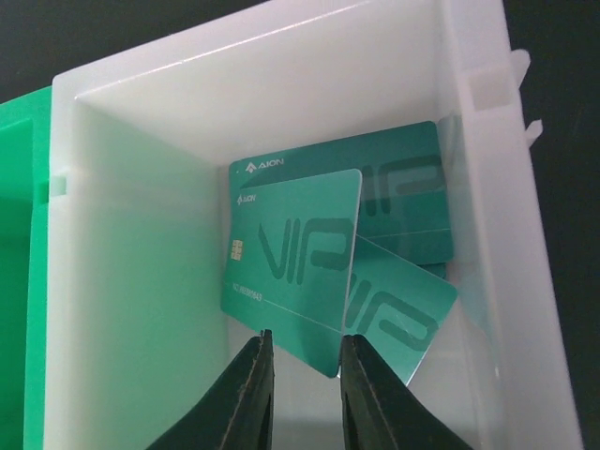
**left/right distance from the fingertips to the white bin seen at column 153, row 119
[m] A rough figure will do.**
0.05 metres left

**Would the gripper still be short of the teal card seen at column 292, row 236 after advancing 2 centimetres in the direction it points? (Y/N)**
Y

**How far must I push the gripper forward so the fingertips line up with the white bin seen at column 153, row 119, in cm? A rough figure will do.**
5 centimetres

